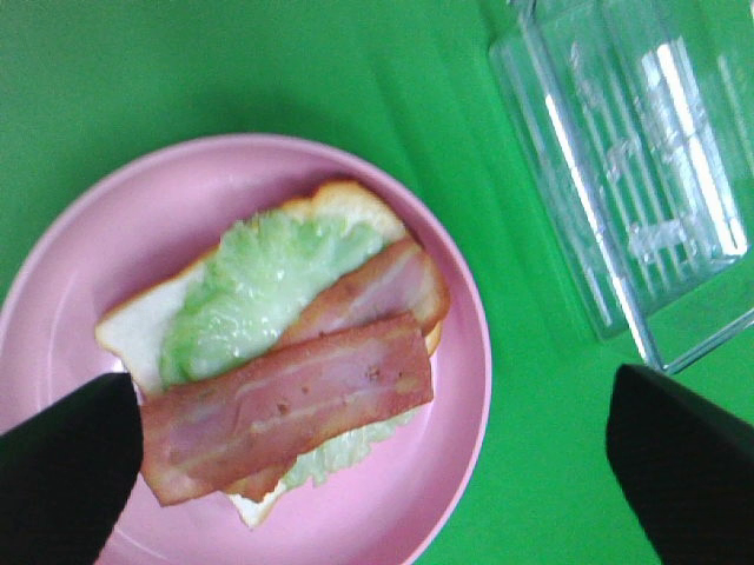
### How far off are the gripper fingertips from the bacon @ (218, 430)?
0.144 m

